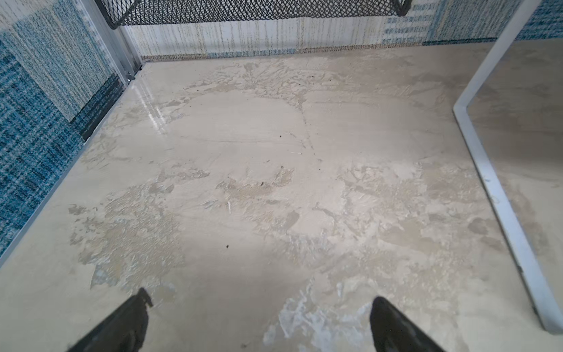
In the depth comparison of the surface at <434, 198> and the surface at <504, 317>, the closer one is the surface at <504, 317>.
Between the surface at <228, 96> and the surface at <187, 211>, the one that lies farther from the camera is the surface at <228, 96>.
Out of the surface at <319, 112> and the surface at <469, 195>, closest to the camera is the surface at <469, 195>.
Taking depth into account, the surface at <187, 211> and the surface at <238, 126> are one hundred thirteen millimetres apart.
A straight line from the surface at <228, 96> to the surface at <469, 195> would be two hundred seventy-two millimetres long.
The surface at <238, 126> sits two hundred sixty-five millimetres from the camera.
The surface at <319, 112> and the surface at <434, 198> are one hundred forty-one millimetres apart.
